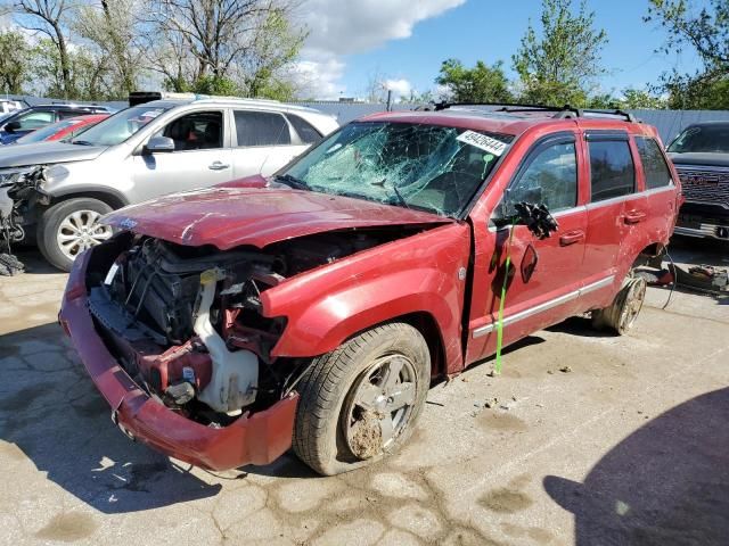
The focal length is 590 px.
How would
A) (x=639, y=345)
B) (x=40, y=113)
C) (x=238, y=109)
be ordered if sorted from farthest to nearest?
(x=40, y=113), (x=238, y=109), (x=639, y=345)

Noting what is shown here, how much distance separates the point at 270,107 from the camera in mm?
7469

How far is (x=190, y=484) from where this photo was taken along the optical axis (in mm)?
2873

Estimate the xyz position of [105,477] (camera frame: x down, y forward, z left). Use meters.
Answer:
(1.00, 2.90, 1.27)

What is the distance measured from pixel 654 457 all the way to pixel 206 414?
2.45m

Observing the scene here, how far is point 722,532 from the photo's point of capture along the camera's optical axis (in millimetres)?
2729

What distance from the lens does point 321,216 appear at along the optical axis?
2926mm

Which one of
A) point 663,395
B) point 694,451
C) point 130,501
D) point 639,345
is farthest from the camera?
point 639,345

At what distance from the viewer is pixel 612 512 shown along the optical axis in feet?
9.23

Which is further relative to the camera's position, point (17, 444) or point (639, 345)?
point (639, 345)

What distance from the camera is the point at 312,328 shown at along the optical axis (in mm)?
2467

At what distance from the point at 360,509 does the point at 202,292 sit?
1238 millimetres

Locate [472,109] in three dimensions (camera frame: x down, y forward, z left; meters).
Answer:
(-1.26, 4.56, -0.83)

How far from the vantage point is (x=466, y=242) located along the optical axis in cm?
317

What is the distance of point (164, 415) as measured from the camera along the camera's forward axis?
246 centimetres

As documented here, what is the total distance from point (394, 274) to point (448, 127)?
144 centimetres

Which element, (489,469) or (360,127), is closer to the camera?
(489,469)

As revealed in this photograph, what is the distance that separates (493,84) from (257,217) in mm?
27309

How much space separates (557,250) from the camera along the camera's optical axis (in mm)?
3766

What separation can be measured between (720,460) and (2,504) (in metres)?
3.70

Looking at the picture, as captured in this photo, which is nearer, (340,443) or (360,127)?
(340,443)

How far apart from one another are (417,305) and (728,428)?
2314 millimetres

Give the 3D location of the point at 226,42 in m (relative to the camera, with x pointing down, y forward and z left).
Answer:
(-9.40, 24.12, 5.64)
